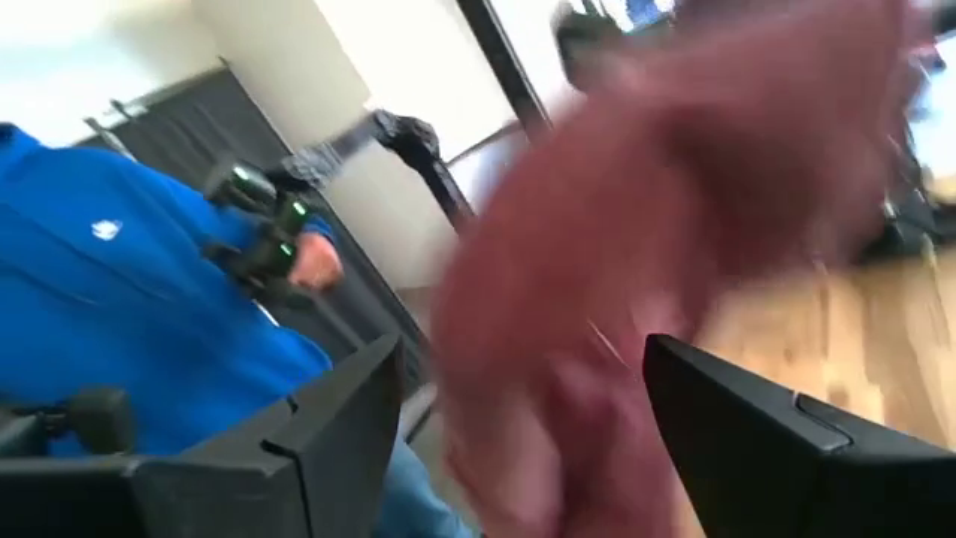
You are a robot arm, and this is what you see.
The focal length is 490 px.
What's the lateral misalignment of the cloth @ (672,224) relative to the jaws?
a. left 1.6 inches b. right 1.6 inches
b
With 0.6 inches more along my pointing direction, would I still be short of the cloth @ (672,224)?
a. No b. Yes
b
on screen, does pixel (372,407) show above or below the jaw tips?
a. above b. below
b
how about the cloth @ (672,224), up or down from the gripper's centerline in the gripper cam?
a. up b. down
a
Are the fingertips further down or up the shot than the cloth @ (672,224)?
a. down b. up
a
